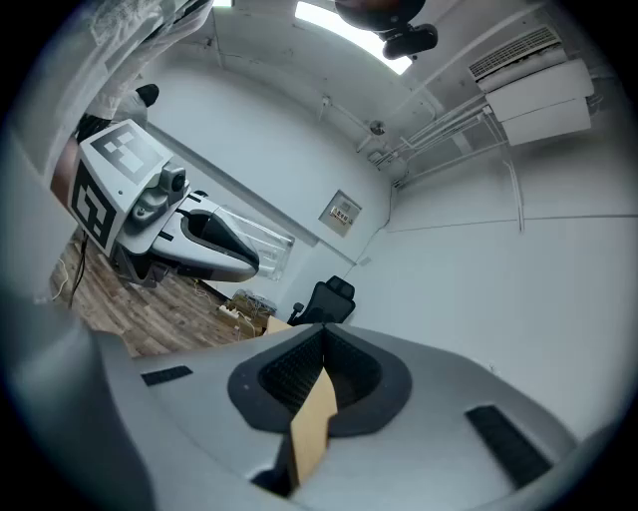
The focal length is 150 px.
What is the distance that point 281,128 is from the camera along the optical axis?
1.702 meters

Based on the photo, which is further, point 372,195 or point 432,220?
point 372,195

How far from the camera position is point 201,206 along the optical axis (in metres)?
0.145

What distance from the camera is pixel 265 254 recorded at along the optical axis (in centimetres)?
17.7

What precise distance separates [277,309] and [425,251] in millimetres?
1883

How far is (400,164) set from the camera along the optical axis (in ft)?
6.035

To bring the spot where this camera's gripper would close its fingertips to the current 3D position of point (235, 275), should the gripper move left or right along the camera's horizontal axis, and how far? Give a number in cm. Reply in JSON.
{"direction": "left", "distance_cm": 8.0}

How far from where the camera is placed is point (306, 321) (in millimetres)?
1489

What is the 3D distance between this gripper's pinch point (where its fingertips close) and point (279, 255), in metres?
0.104

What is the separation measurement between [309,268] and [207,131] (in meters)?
2.406

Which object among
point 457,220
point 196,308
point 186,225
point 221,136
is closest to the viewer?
point 186,225

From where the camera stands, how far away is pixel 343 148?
1959mm

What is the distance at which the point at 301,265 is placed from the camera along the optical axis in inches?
78.41

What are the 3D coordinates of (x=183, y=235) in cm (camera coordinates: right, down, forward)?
(-12.6, -1.6, 11.1)

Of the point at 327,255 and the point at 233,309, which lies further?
the point at 327,255

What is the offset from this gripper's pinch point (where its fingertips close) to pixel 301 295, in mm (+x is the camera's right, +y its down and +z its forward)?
(-251, 538, 1873)

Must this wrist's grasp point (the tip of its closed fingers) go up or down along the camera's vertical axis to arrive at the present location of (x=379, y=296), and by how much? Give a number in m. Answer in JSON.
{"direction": "down", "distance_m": 0.432}

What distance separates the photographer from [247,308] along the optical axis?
1575 mm

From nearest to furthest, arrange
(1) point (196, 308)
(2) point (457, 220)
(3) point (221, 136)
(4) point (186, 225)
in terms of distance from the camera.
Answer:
(4) point (186, 225), (2) point (457, 220), (1) point (196, 308), (3) point (221, 136)

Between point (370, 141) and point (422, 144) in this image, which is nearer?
point (422, 144)

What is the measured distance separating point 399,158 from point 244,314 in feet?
9.289

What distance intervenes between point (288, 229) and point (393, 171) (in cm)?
180.8

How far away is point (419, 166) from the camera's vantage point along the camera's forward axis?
67.09 inches

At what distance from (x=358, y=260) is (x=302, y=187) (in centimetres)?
126.9

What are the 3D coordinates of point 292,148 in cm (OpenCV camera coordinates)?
(-37.7, -139.8, 177.4)

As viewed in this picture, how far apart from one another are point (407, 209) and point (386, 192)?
1.596 feet

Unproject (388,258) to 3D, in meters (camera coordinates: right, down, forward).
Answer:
(0.825, 0.083, 1.744)
